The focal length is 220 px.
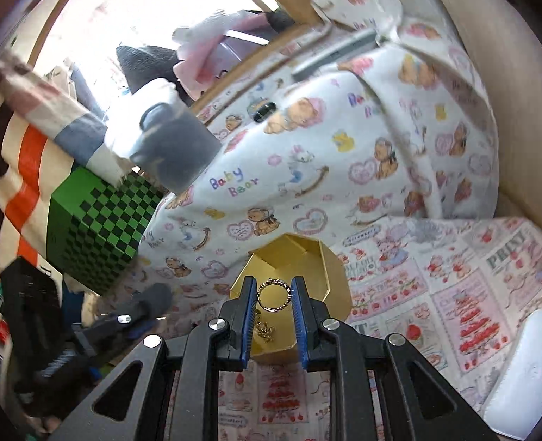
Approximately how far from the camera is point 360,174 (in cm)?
17.6

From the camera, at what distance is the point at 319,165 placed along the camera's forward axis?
0.555 feet

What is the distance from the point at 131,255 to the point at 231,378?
184 mm

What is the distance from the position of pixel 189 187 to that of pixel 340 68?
17.1 centimetres

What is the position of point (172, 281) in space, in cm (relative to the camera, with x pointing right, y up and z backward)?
(-14.1, -8.5, -27.6)

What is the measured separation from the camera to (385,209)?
20.5 centimetres

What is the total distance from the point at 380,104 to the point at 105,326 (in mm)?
238

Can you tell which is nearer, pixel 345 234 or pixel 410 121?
pixel 410 121

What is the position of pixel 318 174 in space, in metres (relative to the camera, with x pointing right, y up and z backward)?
(0.040, 0.038, -0.175)

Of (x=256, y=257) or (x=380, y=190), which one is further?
(x=256, y=257)

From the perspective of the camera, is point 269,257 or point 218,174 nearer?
point 218,174

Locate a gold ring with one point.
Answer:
(274, 295)

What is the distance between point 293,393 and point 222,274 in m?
0.17

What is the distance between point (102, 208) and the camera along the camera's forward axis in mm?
207

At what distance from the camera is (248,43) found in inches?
10.51

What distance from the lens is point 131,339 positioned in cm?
9.4

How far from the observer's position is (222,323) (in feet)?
0.25

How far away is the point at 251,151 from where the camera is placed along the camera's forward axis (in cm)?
16.5
